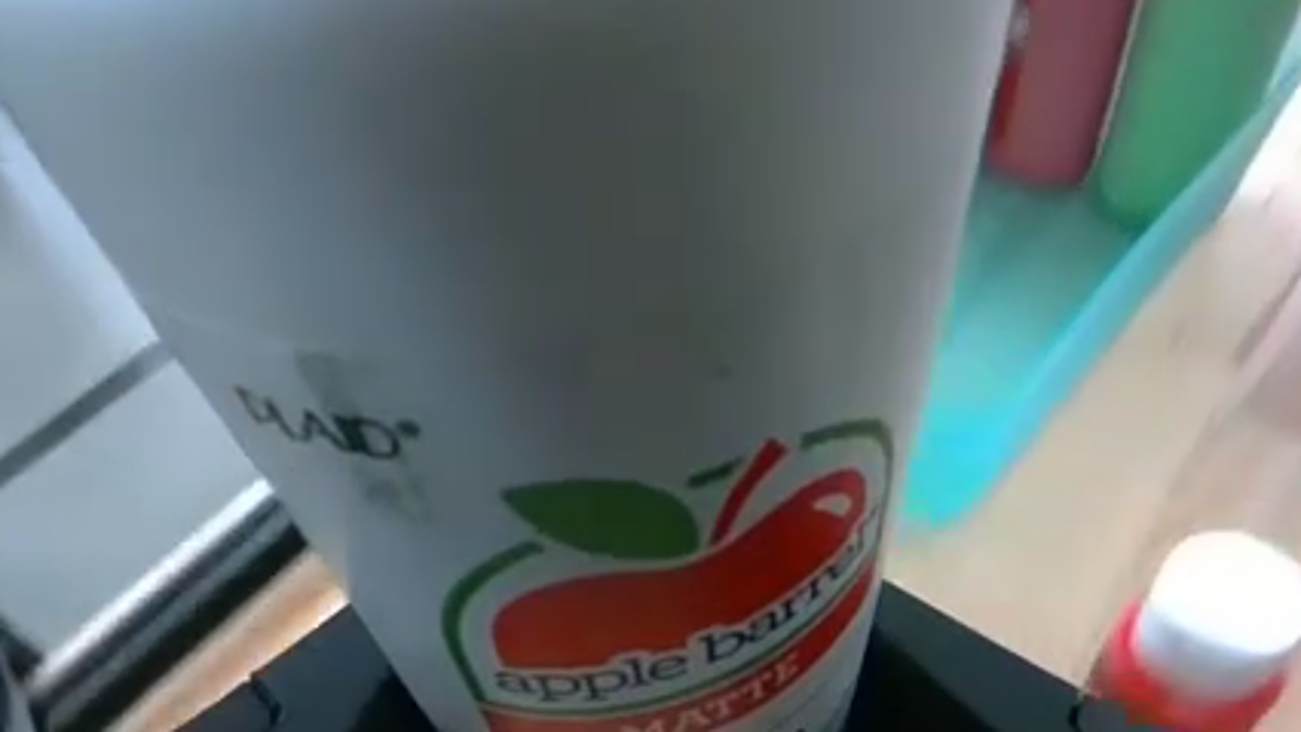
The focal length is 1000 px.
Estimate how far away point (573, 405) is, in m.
0.043
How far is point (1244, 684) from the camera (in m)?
0.200
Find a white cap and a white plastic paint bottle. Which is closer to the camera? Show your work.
White cap: pixel (1229, 601), depth ≈ 19.7 cm
White plastic paint bottle: pixel (509, 157), depth ≈ 3.3 cm
Compare the depths: 3.3 < 19.7
Answer: white plastic paint bottle
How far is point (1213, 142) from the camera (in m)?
0.373
